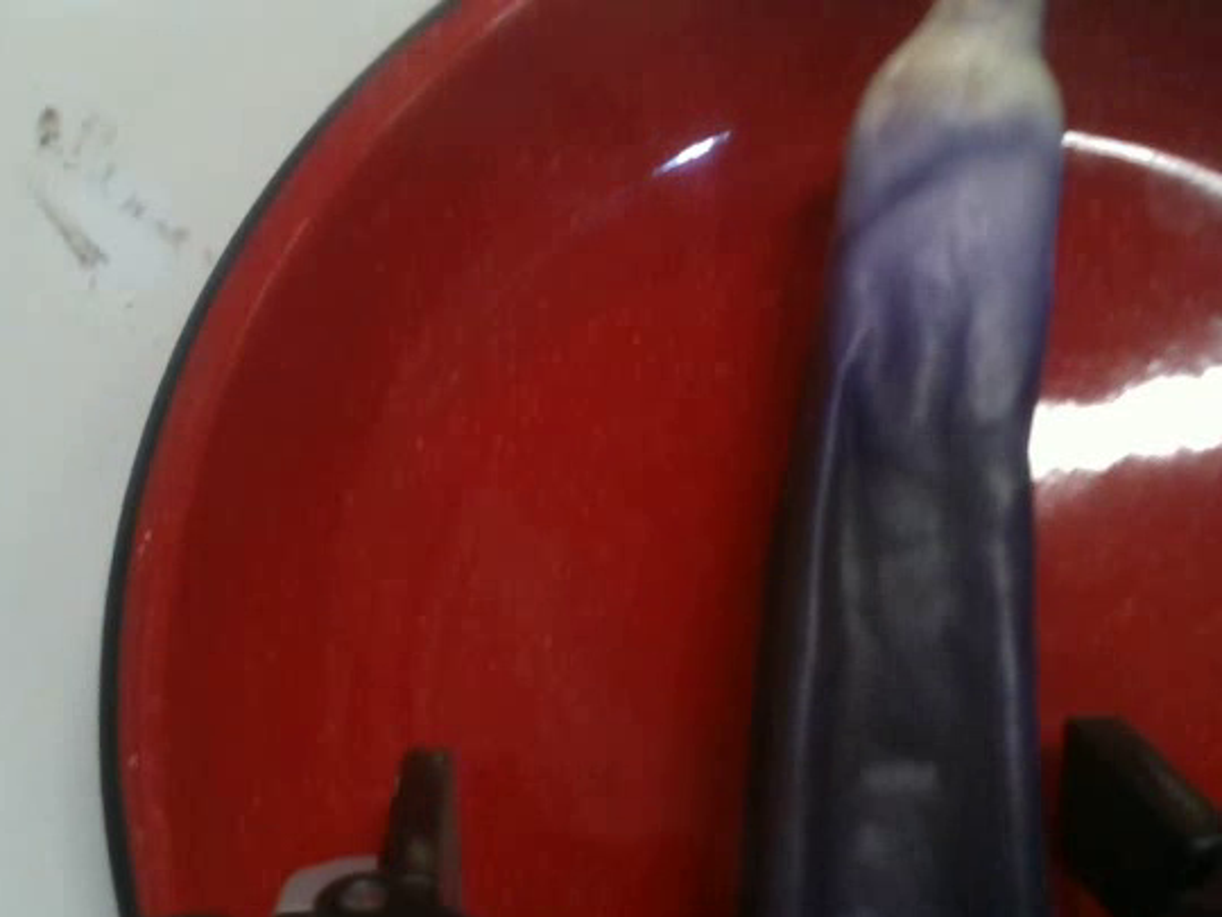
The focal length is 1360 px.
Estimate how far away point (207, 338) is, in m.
0.181
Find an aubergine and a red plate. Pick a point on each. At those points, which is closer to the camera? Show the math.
Aubergine: pixel (897, 816), depth ≈ 17.3 cm
Red plate: pixel (455, 487), depth ≈ 21.1 cm
Depths: 17.3 < 21.1
Closer: aubergine
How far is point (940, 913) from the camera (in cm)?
17.1
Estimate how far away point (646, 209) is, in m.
0.215
